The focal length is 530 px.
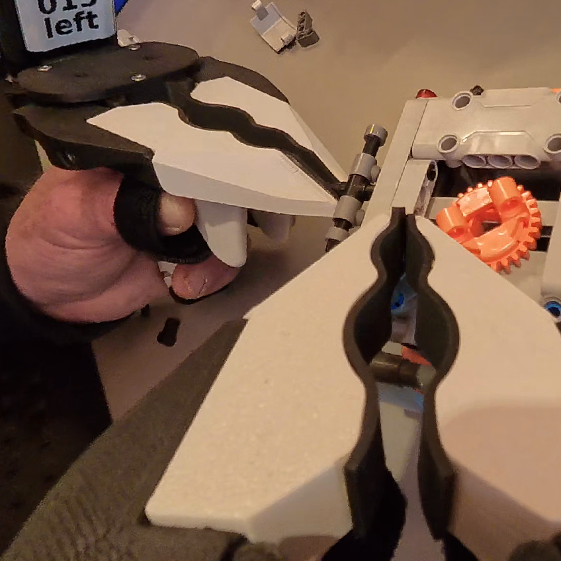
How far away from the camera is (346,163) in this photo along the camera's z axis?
325 millimetres

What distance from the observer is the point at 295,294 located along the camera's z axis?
0.103 metres

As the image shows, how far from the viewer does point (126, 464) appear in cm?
7.6

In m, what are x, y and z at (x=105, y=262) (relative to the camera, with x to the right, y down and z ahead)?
(-0.075, -0.010, 0.277)

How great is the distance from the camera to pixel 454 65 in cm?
30.7

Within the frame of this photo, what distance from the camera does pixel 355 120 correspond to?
33.6 centimetres

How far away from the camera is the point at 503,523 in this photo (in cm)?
6.3

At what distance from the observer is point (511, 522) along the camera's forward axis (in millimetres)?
61

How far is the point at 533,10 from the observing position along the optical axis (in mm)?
287

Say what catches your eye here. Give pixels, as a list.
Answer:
- model (523,186)
